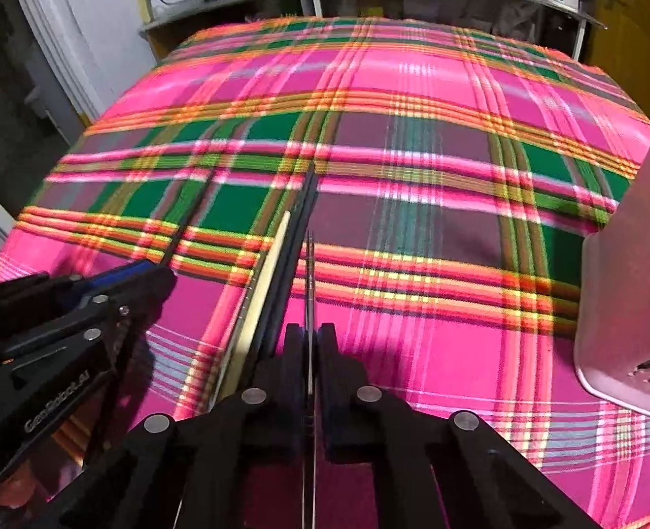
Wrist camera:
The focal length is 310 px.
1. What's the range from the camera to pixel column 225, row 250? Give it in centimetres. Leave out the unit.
16.3
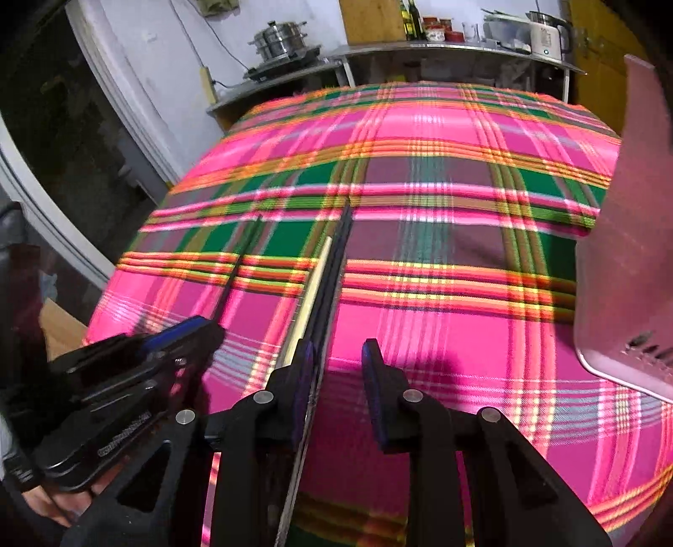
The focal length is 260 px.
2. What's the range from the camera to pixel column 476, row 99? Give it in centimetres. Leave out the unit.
26.4
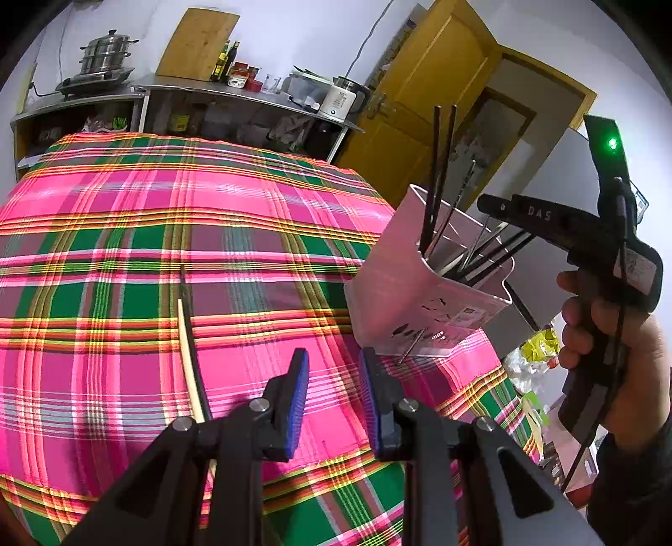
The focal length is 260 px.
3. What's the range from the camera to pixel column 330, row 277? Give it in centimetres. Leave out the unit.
29.9
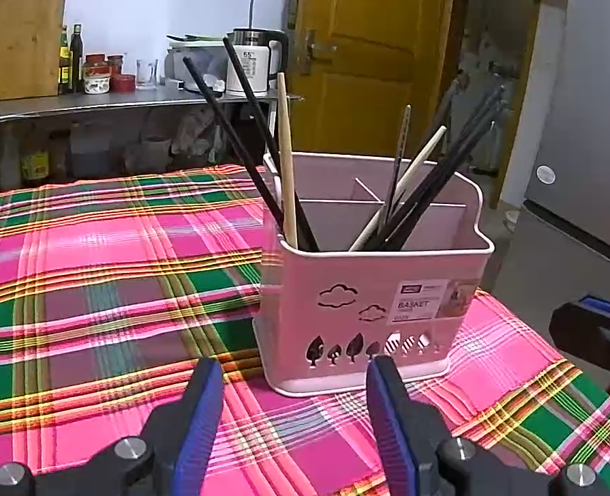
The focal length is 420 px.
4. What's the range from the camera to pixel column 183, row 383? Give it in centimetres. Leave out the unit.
26.6
